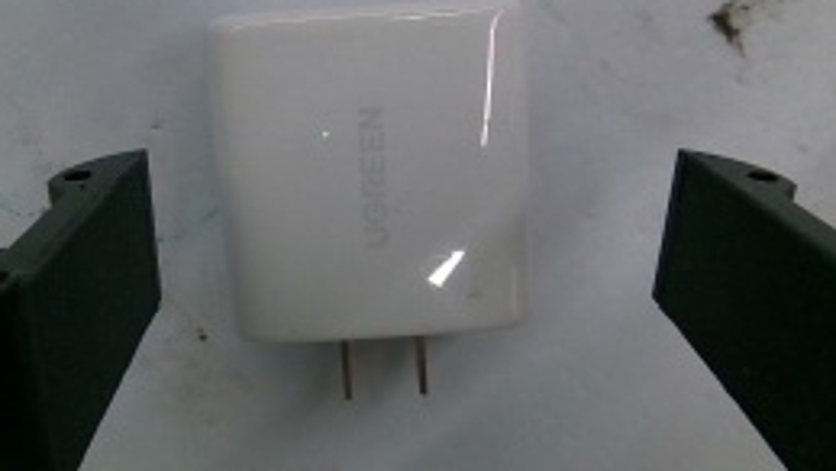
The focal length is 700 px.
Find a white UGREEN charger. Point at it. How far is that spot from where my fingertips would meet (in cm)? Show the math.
Where the fingertips would meet: at (405, 233), depth: about 11.4 cm
White UGREEN charger: at (372, 95), depth: about 10.1 cm
Ahead = object depth - fingertip depth = 10.1 - 11.4 = -1.3 cm
Right of the fingertips: about -0.6 cm
Down from the fingertips: about -2.1 cm
Distance = sqrt(ahead^2 + right^2 + down^2) = sqrt((-1.3)^2 + (-0.6)^2 + (-2.1)^2) = 2.5 cm
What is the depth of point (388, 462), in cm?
13.8
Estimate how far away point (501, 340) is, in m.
0.13
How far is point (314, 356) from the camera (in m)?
0.13
